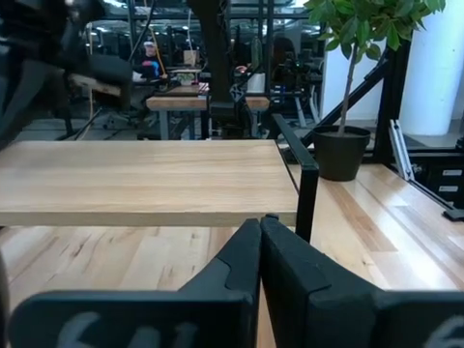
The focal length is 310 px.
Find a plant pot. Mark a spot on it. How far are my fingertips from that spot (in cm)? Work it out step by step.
Where the fingertips would meet: pixel (262, 231), depth ~ 11.0 cm
Plant pot: pixel (339, 150), depth ~ 62.1 cm
Forward = object depth - fingertip depth = 62.1 - 11.0 = 51.1 cm
Right of the fingertips ~ 20.1 cm
Down from the fingertips ~ -7.2 cm
Distance = sqrt(forward**2 + right**2 + down**2) = sqrt(51.1**2 + 20.1**2 + (-7.2)**2) = 55.4 cm
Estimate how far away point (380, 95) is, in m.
0.722
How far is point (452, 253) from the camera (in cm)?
40.6
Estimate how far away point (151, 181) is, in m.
0.244
